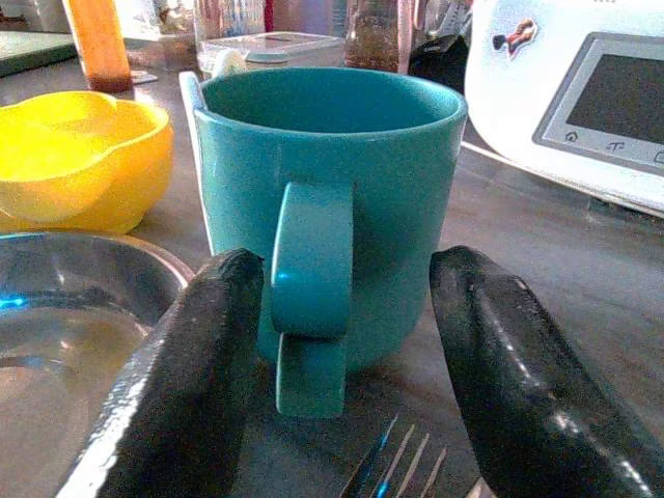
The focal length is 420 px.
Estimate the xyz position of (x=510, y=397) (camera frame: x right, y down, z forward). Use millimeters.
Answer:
(26, 23, 61)

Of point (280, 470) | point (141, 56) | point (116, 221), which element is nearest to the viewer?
point (280, 470)

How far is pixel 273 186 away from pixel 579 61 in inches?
10.41

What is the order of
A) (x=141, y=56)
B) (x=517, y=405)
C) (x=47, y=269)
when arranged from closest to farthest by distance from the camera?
(x=517, y=405), (x=47, y=269), (x=141, y=56)

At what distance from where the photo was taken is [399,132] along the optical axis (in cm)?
9.7

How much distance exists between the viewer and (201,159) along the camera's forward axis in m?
0.117

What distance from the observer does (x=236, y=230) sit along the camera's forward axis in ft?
0.375

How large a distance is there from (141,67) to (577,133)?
632 millimetres

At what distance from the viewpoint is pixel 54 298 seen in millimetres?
166

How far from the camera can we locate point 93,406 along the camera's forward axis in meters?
0.134

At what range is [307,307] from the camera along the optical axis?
0.077m

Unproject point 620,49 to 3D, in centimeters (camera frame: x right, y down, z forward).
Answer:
(17.9, -11.8, 25.9)

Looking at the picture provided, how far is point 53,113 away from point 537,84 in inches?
12.27

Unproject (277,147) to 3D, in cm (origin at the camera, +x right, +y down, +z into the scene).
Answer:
(-1.2, -2.1, 9.5)

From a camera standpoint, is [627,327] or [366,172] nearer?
[366,172]

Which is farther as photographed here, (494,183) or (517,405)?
(494,183)

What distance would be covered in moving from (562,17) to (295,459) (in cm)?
31.9

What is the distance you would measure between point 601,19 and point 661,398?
0.243 meters

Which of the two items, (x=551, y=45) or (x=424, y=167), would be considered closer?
(x=424, y=167)

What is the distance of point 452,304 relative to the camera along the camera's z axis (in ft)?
0.279

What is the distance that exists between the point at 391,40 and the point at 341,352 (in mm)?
444

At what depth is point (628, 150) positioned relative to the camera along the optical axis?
9.47 inches

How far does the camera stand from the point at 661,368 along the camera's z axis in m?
0.157
